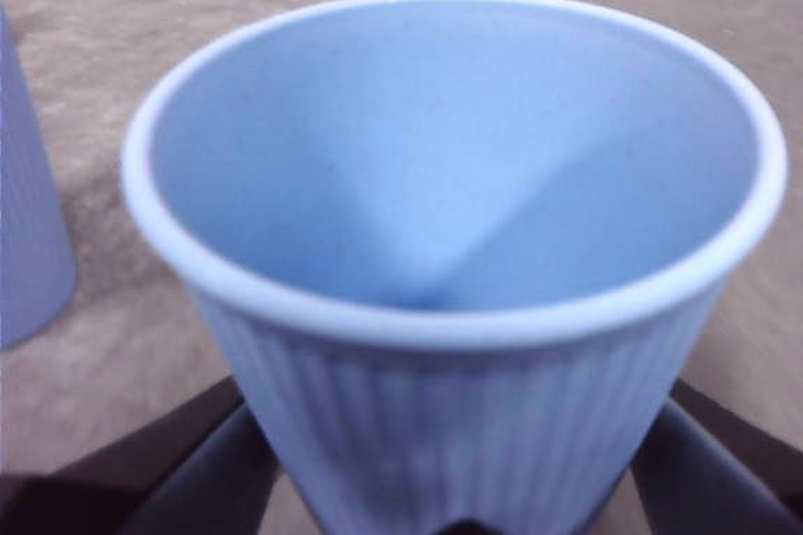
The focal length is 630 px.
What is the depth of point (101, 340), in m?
0.209
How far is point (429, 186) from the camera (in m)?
0.118
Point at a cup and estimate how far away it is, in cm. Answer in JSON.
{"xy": [454, 220], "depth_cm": 12.2}
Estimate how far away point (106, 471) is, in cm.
7.4
